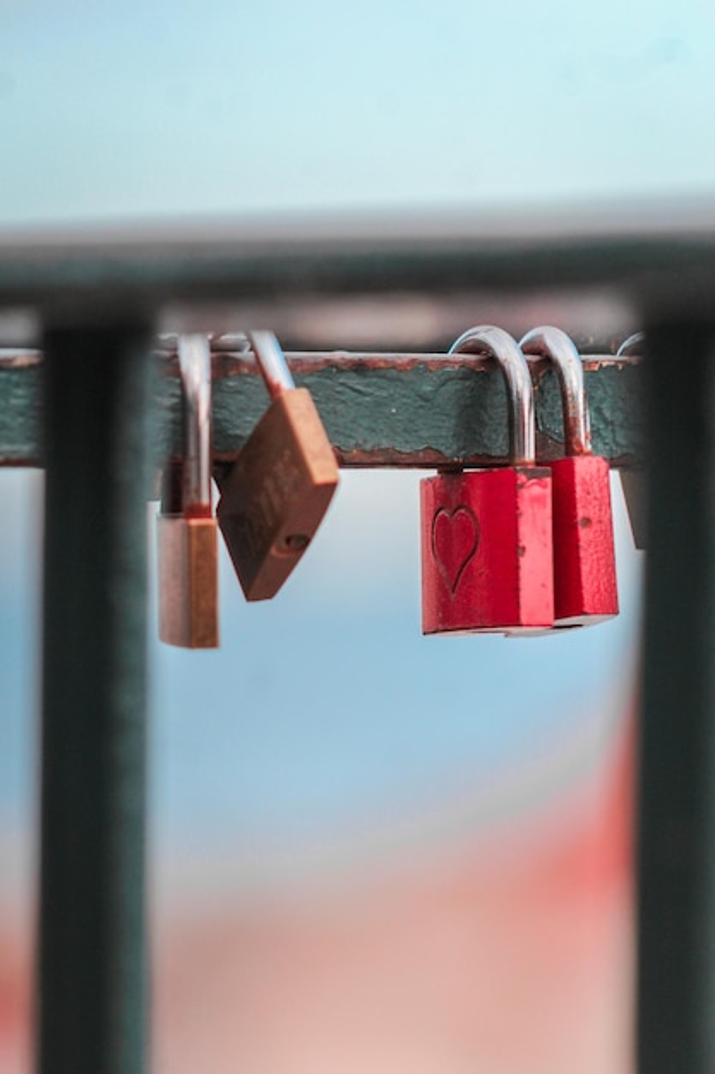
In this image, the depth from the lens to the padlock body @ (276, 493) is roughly 51.7cm.
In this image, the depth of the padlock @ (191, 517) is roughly 52.8cm.
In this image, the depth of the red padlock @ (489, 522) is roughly 55.6cm.
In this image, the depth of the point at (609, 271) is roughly 27.7cm.
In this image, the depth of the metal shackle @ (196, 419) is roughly 52.0cm.
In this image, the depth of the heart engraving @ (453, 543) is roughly 56.4cm.
